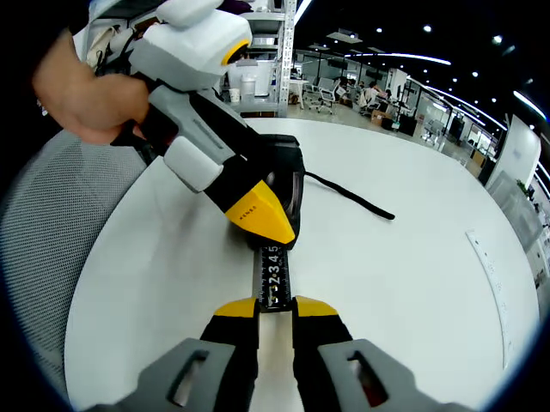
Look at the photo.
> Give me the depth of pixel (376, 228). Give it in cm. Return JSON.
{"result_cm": 19.5}
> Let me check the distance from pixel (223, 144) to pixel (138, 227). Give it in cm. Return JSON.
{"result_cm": 16.1}
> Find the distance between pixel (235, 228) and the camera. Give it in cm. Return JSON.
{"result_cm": 18.5}
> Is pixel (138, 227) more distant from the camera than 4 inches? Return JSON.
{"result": true}
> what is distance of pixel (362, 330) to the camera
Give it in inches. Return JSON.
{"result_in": 4.5}
